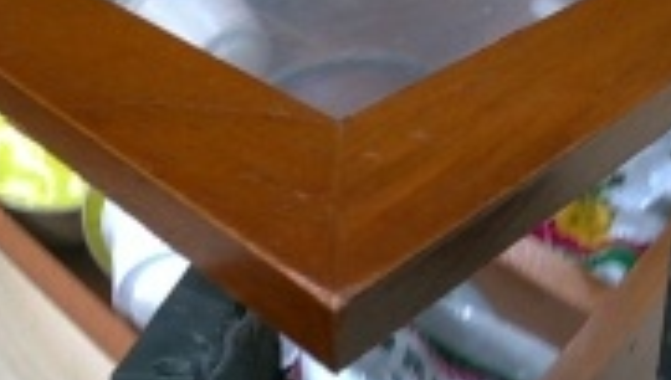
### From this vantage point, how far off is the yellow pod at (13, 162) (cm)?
Somewhere near 22.4 cm.

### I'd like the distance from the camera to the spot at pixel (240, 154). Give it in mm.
About 83 mm from the camera.

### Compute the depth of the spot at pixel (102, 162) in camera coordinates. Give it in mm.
Roughly 87 mm.

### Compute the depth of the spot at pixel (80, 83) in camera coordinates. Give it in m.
The spot at pixel (80, 83) sits about 0.095 m away.

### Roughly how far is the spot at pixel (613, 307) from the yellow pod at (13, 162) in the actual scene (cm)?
That's roughly 16.3 cm.

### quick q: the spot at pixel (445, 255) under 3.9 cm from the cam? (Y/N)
N

